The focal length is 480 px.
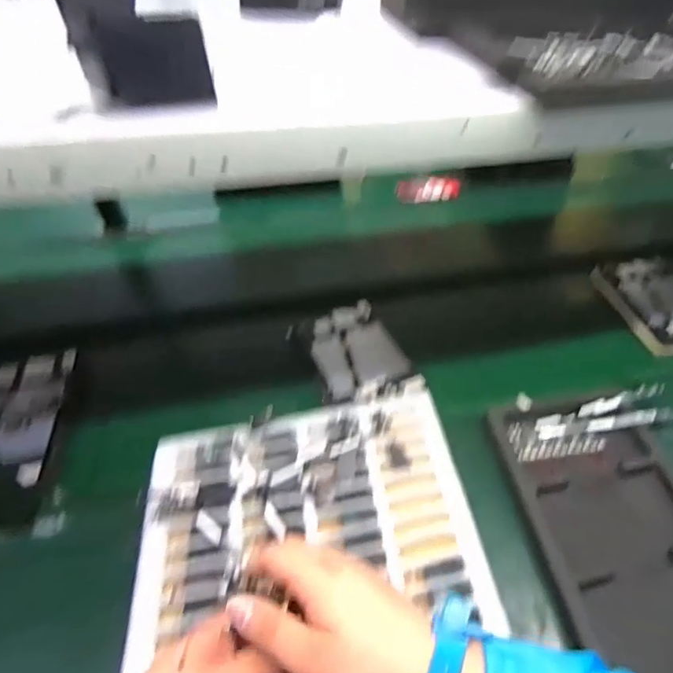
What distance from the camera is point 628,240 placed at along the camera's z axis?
55.91 inches

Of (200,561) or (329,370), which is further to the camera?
(329,370)

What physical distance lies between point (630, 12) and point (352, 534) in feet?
2.501

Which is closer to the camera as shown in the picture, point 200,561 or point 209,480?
point 200,561

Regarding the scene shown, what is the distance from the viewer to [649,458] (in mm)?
618

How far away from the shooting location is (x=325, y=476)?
1.904ft

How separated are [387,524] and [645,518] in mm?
334

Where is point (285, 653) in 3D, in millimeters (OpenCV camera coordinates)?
(-27, 187, 304)

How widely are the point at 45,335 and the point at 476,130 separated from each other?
2.449ft

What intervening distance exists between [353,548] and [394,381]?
29.5cm

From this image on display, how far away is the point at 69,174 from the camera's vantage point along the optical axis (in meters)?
0.417

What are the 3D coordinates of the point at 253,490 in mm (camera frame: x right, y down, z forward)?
(-86, 172, 577)

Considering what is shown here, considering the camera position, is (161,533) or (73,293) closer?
(161,533)

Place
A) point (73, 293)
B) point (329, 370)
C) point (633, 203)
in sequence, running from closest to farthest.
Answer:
point (329, 370) → point (73, 293) → point (633, 203)

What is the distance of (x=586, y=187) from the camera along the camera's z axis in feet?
4.353

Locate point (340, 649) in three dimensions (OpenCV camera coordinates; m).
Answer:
(0.006, 0.189, 0.305)

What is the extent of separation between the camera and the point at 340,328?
0.894m

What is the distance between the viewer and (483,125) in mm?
418

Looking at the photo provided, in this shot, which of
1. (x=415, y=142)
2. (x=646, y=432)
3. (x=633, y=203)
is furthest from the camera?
(x=633, y=203)

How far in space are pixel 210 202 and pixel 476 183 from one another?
76.3 centimetres

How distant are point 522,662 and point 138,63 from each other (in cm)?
54.2

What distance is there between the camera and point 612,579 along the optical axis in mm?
519

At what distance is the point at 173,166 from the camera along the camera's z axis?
428 millimetres
